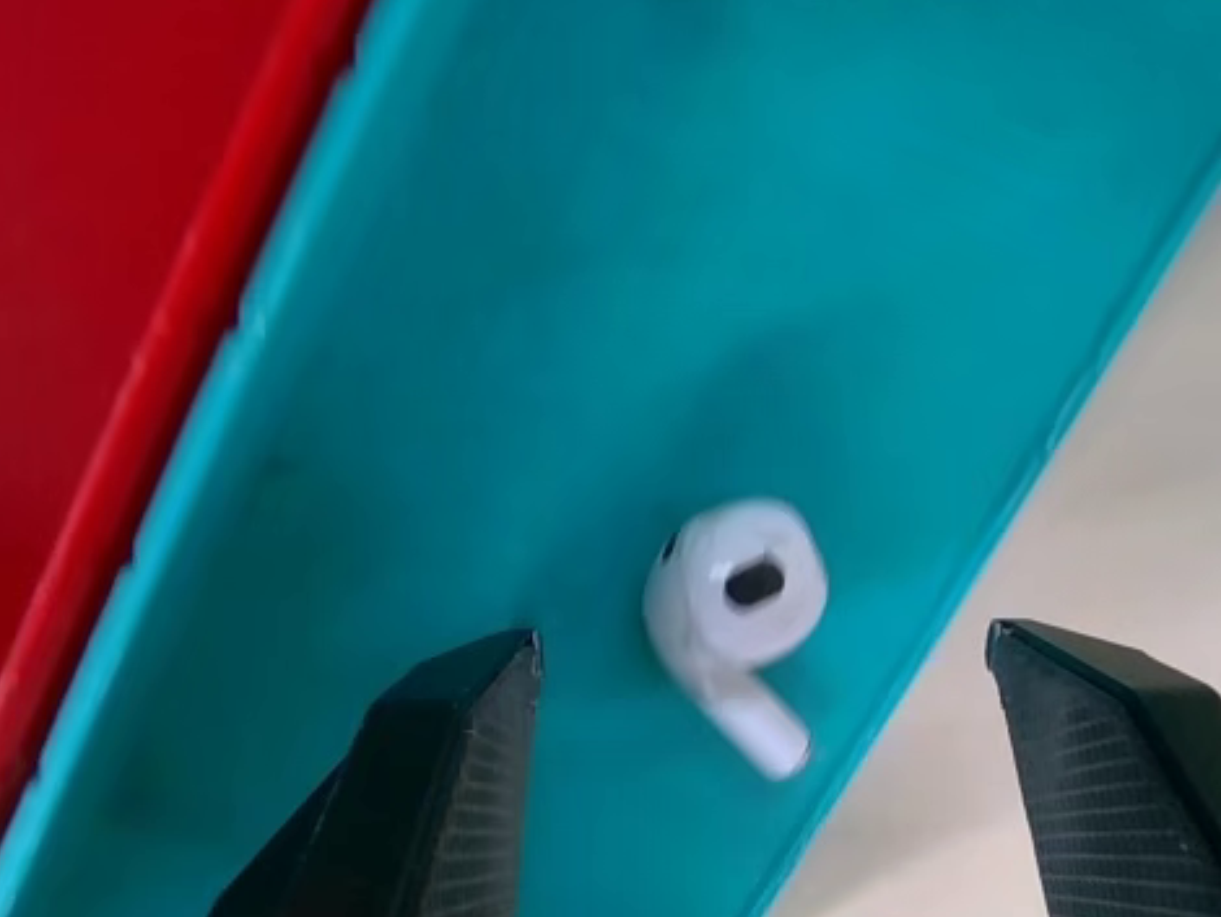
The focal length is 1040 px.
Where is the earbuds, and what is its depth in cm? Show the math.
Pixel: (741, 606)
Opposite edges: (720, 727), (747, 503)
Apparent size = √((747 − 720)² + (727 − 503)²) = 226 px
True size ≈ 2.9 cm
Distance from the camera = focal length × true size / apparent size = 1040 × 2.9 / 226 = 13.3 cm
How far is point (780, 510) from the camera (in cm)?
13.0
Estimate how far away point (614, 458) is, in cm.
12.9
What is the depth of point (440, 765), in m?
0.069
